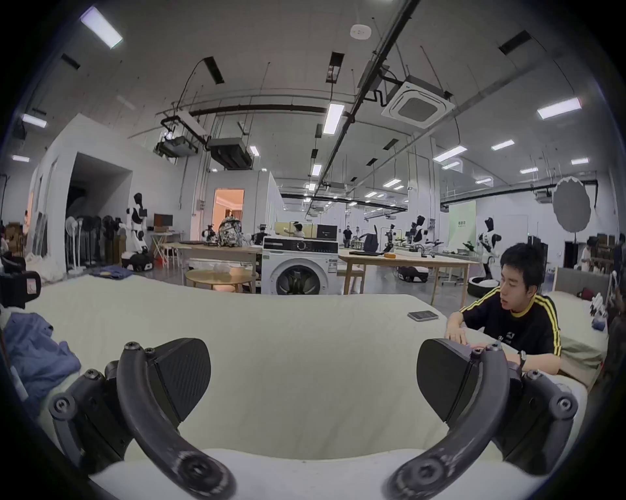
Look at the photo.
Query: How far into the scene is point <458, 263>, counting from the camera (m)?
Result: Around 1.589 metres
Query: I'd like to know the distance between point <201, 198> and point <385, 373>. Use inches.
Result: Around 274.0 inches
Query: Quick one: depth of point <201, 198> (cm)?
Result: Around 558.6 centimetres
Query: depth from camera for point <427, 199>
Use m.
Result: Around 5.803 metres
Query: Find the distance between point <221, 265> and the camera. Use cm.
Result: Around 181.4 centimetres
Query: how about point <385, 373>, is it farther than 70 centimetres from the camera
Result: No
